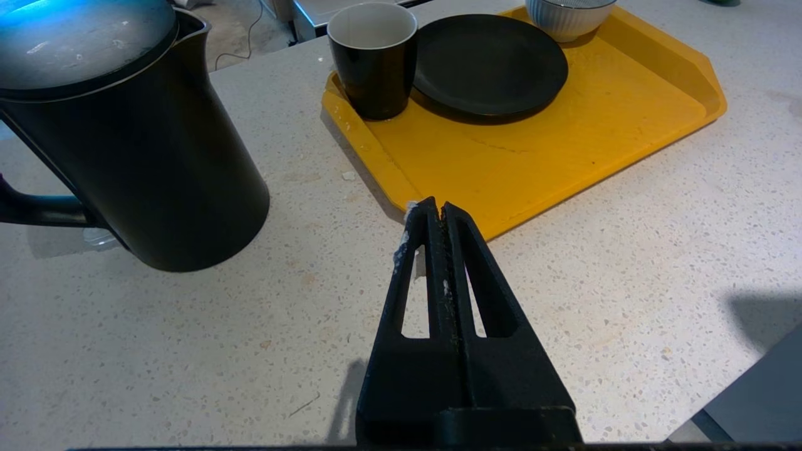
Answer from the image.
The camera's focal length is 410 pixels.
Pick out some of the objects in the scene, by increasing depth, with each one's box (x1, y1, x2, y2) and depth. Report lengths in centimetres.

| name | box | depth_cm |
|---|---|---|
| black kettle | [0, 0, 269, 271] | 23.6 |
| black cup | [328, 3, 418, 120] | 45.1 |
| yellow tray | [323, 8, 726, 239] | 49.5 |
| black plate | [414, 14, 568, 119] | 50.9 |

